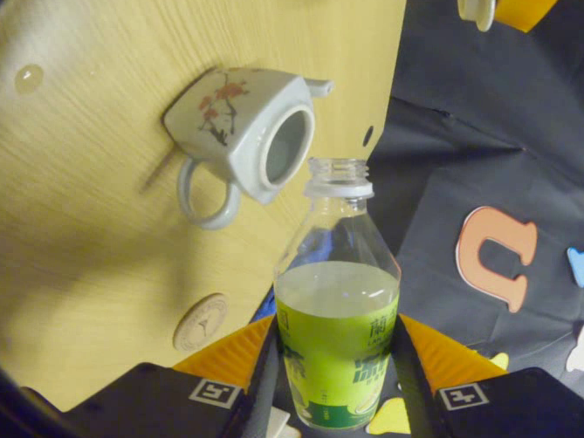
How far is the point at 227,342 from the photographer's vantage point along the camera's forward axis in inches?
4.49

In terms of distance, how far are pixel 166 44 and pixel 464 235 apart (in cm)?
84.7

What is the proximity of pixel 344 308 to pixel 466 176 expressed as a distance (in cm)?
91.4

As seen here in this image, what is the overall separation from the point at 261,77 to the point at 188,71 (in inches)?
1.98

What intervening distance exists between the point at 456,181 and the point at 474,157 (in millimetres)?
173

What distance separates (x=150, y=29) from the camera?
3.57 inches

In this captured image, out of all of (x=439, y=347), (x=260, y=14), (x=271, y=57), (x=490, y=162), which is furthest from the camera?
(x=490, y=162)

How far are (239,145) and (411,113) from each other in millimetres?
1032

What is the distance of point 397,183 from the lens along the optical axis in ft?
2.591

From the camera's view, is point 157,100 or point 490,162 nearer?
point 157,100

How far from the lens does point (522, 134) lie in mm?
769

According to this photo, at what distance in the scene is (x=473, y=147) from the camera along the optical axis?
85.9cm

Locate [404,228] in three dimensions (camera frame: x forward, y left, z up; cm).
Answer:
(72.3, -30.7, -3.2)

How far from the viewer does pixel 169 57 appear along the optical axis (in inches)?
4.43

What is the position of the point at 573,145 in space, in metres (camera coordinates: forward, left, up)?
(0.640, -1.097, 0.312)

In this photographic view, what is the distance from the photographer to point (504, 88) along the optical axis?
657mm

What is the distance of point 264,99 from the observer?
107 millimetres

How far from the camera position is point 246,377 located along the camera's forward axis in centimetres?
8.6

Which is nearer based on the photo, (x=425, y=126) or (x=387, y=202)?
(x=387, y=202)

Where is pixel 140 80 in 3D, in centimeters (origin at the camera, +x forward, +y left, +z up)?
(10.7, 7.9, 7.3)

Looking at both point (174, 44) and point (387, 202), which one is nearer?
point (174, 44)

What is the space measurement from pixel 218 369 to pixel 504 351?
0.846 m

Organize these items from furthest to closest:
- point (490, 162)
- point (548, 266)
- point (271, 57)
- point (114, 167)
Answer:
point (490, 162)
point (548, 266)
point (271, 57)
point (114, 167)
